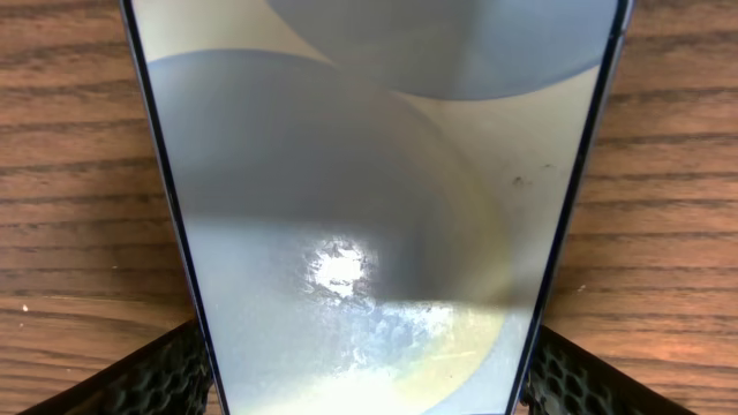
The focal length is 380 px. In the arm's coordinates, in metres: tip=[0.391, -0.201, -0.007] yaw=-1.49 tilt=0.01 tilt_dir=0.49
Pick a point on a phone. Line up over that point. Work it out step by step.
Phone: at (375, 125)
Going straight down, the gripper lands at: (366, 340)
Offset right in the picture ≈ 0.002 m
Offset up in the picture ≈ 0.056 m
Picture right, in the arm's axes = (cos(yaw), sin(yaw)) = (cos(-1.49), sin(-1.49)) = (0.081, -0.997)
Picture up, in the arm's axes = (-sin(yaw), cos(yaw)) = (0.997, 0.081)
Move = offset right * picture right + offset up * picture up = 0.002 * (0.081, -0.997) + 0.056 * (0.997, 0.081) = (0.056, 0.003) m
New position = tip + move = (0.391, -0.201) + (0.056, 0.003) = (0.447, -0.198) m
Length of the move = sqrt(0.056^2 + 0.003^2) = 0.056 m
Lined up before moving (within 0.02 m)? 0.056 >= 0.02, so no
